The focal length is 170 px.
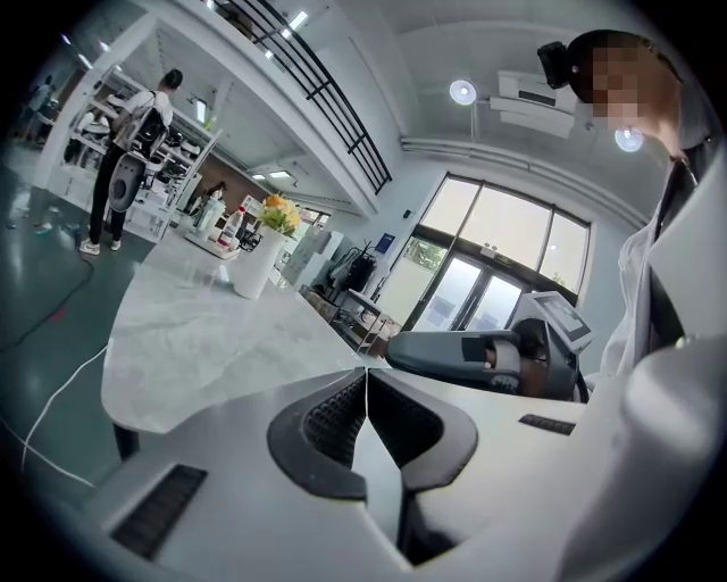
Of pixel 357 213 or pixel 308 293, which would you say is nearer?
pixel 308 293

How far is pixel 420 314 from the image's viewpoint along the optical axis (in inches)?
133.61

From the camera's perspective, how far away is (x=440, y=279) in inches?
133.95

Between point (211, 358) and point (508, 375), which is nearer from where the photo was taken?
point (508, 375)

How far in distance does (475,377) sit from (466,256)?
379.3 centimetres

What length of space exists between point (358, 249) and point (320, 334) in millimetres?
3334

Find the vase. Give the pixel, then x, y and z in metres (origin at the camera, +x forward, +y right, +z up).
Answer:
[258, 264], at (0.517, -0.352, 0.075)

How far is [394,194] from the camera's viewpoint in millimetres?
4162

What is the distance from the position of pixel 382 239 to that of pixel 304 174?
9.534 feet

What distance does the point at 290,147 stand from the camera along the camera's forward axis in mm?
3076

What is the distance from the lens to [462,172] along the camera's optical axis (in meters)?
3.642

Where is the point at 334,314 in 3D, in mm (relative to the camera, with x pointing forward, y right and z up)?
(2952, -519, -482)

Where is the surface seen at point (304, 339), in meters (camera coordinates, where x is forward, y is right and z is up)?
(0.534, -0.194, -0.173)

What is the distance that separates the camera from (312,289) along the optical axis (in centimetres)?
376.3

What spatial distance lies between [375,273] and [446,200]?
2.628 meters

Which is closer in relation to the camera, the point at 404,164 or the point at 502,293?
the point at 502,293

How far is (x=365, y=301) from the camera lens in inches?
111.31

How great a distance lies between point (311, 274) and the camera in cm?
396.0
